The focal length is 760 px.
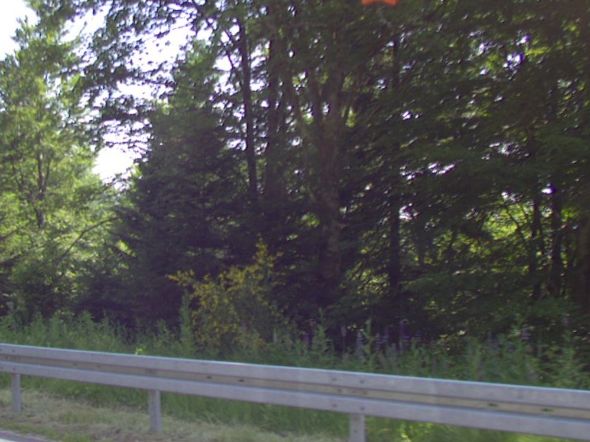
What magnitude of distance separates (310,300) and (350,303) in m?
1.14

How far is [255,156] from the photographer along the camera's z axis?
2096cm

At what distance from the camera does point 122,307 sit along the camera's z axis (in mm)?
19152

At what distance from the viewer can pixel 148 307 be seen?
59.0 ft

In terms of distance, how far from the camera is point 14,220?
2205 cm

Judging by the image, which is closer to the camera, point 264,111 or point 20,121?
point 264,111

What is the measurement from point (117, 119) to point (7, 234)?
5.84 m

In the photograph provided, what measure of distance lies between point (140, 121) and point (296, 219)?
5.51 metres

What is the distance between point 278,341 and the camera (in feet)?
31.6

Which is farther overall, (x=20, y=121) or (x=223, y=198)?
(x=20, y=121)

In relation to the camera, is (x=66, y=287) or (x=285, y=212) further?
(x=66, y=287)

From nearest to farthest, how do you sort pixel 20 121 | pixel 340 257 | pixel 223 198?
pixel 340 257
pixel 223 198
pixel 20 121

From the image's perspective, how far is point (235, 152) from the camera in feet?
68.4

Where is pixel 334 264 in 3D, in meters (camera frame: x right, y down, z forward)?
(0.76, 0.88, 16.41)

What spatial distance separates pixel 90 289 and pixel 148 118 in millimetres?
4571

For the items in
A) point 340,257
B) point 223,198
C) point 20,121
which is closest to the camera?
point 340,257

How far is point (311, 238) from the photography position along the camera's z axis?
16.7 m

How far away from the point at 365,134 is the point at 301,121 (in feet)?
5.41

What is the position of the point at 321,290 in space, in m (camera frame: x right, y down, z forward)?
(0.52, 1.45, 16.79)

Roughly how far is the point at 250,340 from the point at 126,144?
4915mm

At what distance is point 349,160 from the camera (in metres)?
17.5

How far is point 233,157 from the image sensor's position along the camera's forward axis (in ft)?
62.3

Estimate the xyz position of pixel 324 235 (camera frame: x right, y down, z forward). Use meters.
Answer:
(0.55, 0.30, 16.40)
